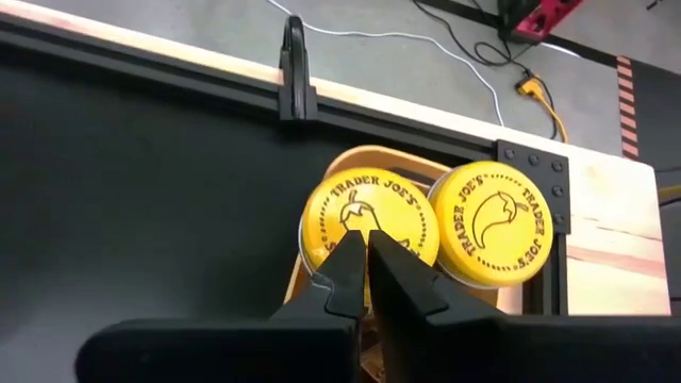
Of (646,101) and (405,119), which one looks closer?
(405,119)

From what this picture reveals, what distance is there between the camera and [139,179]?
0.716ft

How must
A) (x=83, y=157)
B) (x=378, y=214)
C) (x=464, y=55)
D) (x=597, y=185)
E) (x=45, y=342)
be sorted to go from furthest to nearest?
(x=464, y=55), (x=597, y=185), (x=83, y=157), (x=45, y=342), (x=378, y=214)

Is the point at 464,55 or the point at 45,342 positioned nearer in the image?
the point at 45,342

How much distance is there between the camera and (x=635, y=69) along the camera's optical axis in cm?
154.6

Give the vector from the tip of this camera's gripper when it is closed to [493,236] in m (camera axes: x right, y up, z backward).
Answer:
(0.046, 0.001, -0.016)

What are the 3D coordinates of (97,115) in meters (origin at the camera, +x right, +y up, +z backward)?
(-0.157, 0.048, -0.224)

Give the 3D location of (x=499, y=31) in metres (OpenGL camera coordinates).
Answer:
(0.682, 0.667, -1.448)

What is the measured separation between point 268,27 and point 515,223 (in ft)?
4.313

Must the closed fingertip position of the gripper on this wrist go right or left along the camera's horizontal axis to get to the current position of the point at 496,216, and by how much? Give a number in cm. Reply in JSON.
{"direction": "right", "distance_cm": 4.8}

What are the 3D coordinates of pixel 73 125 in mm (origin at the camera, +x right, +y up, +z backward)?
(-169, 41, -219)

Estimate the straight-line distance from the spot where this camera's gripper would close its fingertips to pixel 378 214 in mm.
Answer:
11

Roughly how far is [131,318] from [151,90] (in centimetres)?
14.4

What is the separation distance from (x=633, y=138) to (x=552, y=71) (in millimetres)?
435

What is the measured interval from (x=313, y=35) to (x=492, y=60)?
0.733 meters

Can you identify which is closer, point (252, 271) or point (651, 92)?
point (252, 271)

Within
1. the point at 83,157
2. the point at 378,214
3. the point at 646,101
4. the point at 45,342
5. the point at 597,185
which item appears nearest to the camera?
the point at 378,214

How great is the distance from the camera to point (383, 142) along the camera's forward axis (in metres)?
0.245

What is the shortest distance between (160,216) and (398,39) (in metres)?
1.327

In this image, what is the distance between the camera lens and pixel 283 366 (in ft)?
0.115

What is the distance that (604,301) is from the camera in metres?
0.261

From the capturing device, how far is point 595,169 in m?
0.295

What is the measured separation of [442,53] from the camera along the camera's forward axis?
136.7cm

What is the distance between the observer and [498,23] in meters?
1.463

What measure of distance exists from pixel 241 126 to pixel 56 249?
131 mm

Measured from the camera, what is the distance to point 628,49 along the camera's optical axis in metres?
1.573

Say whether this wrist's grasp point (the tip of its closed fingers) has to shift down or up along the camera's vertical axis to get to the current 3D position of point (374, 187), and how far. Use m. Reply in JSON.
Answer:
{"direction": "up", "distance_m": 0.019}
